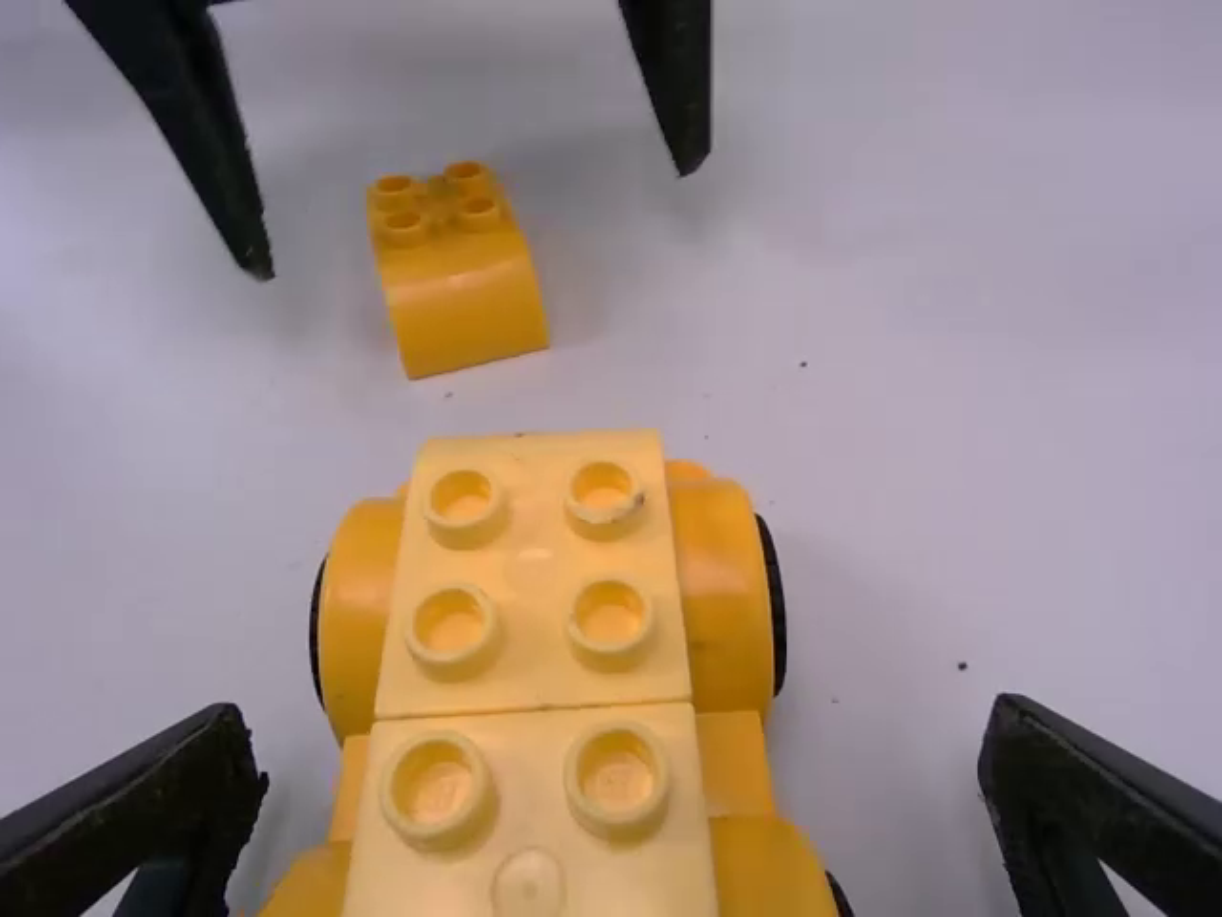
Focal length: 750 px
If a cord tied at the lens exactly reached the car, would it be too short for the curved block at (457, 287)?

yes

In a top-to-bottom list of what's in the photo, would the car be placed ahead of the curved block at (457, 287)?

no

Someone says the car is nearer to the camera than the curved block at (457, 287). Are they right?

yes

